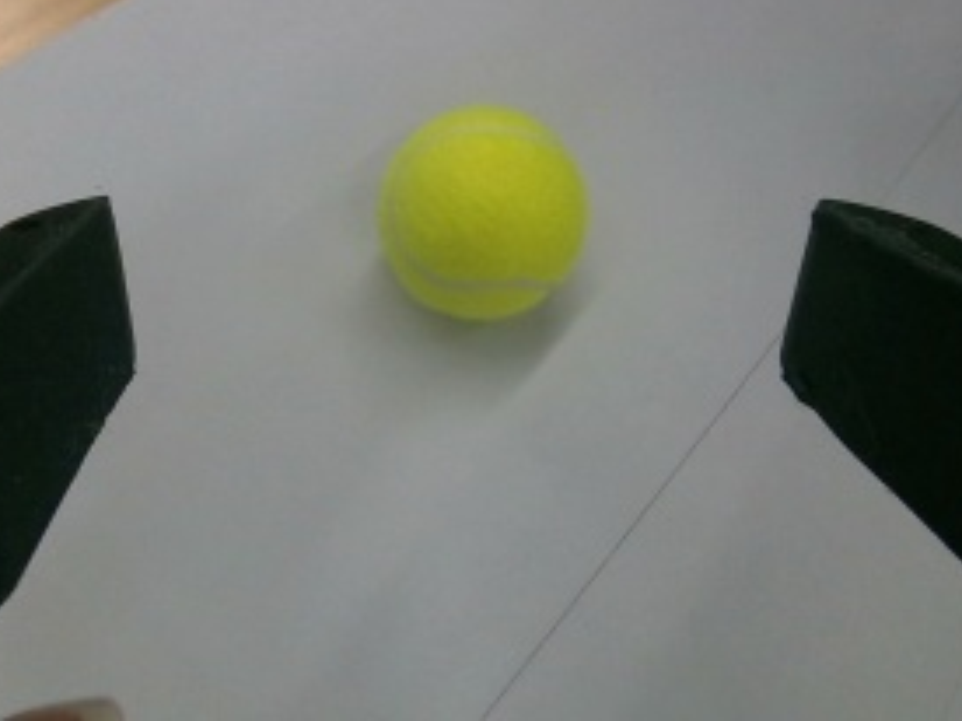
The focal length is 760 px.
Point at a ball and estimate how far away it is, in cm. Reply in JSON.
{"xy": [481, 215], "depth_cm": 21.5}
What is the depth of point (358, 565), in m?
0.219
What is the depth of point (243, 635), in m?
0.207
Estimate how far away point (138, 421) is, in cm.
23.7
